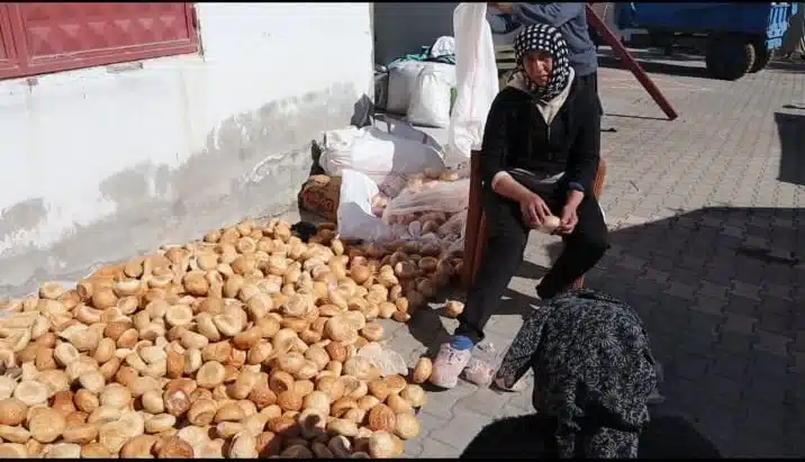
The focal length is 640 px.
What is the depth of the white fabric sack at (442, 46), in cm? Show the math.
Endpoints: (431, 48), (455, 48)
True size ~ 25.5 cm
Size in the image = 455 - 431 = 24 px
Distance from the camera = focal length * true size / size in the image = 640 * 25.5 / 24 = 680.0 cm
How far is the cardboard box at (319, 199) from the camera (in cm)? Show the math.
Endpoints: (326, 175), (326, 220)
True size ~ 32.8 cm
Size in the image = 220 - 175 = 45 px
Distance from the camera = focal length * true size / size in the image = 640 * 32.8 / 45 = 466.5 cm
